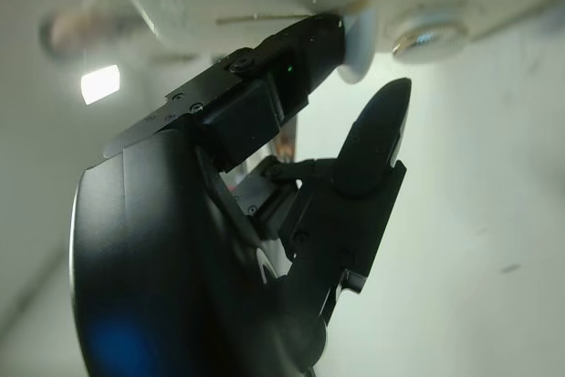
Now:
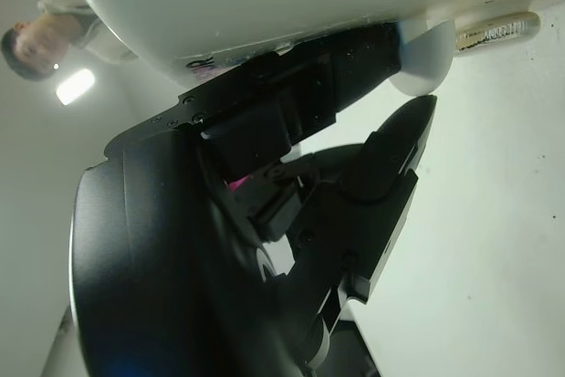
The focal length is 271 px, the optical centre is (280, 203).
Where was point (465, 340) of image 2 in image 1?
[418, 358]
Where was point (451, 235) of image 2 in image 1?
[416, 243]
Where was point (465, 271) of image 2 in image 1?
[425, 279]
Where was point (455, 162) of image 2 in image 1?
[426, 170]
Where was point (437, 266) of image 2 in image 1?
[403, 276]
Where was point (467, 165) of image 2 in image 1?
[435, 172]
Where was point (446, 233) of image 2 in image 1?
[413, 240]
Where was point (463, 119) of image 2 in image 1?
[435, 130]
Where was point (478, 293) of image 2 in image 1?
[433, 302]
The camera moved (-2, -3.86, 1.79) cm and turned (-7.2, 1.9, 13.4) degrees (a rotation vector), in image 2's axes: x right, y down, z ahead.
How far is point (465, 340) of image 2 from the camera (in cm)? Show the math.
Match in image 1: (418, 358)
Lens distortion: small
Without the rotation = (418, 358) rotated by (7.2, -1.9, -13.4) degrees = (426, 282)
Parallax in y = 282 - 340 = -58 px
Pixels from centre = 282 - 203 = 79 px
Depth = (focal length · move down - pixels from centre · move ahead) / parallax = (271 · (-3.86) - 79 · 1.79) / (-58) = (-1046.06 - 141.41) / (-58) = -1187.47 / (-58) = 20.5 cm
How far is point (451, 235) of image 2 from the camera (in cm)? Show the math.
Match in image 1: (416, 243)
Lens distortion: small
Without the rotation = (416, 243) rotated by (7.2, -1.9, -13.4) degrees = (406, 178)
Parallax in y = 178 - 235 = -57 px
Pixels from centre = 178 - 203 = -25 px
Depth = (focal length · move down - pixels from centre · move ahead) / parallax = (271 · (-3.86) - (-25) · 1.79) / (-57) = (-1046.06 - (-44.75)) / (-57) = -1001.31 / (-57) = 17.6 cm
